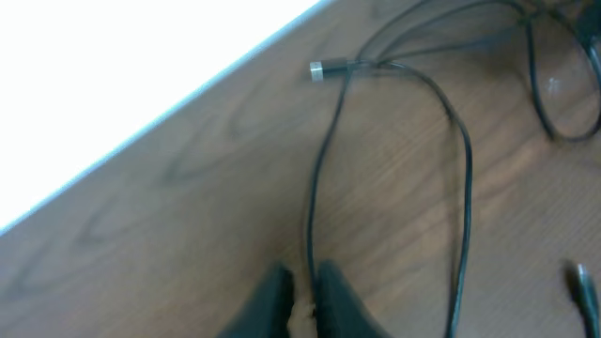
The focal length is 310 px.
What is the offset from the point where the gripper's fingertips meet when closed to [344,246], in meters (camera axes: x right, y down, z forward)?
(0.036, 0.032, 0.164)

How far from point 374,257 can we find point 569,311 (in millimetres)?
131

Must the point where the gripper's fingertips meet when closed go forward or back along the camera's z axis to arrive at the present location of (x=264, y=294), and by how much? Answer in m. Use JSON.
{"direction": "back", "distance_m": 0.023}

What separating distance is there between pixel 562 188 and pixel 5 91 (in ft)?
1.69

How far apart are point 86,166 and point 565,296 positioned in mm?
499

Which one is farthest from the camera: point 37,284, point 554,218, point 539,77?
point 37,284

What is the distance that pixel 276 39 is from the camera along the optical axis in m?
0.42

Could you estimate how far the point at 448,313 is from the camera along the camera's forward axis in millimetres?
218

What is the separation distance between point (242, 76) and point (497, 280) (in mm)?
349

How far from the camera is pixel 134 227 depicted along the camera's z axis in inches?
12.68

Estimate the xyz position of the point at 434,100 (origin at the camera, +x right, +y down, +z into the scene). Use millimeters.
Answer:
(134, -70, 310)

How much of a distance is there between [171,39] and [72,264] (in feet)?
0.89

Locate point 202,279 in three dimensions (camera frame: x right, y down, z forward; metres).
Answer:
(-0.091, 0.100, 0.275)

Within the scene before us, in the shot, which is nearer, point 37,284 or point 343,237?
point 343,237

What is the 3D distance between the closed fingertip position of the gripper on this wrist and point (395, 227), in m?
0.18

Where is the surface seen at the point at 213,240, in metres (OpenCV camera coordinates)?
(-0.086, 0.068, 0.292)

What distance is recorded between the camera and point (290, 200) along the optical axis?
0.29m

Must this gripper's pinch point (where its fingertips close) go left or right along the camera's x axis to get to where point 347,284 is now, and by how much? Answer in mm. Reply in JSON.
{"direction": "right", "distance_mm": 37}

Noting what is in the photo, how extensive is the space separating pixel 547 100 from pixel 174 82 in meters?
0.41

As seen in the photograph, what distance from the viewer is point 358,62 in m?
0.36

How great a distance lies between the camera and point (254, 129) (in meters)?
0.35

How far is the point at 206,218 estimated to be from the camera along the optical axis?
0.31 metres

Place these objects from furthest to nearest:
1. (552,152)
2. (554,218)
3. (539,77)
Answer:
(539,77)
(552,152)
(554,218)

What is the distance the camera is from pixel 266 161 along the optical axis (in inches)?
12.69

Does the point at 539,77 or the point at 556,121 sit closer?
the point at 556,121

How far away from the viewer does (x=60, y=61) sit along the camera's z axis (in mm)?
309

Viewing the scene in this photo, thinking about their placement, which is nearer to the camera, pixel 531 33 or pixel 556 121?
pixel 556 121
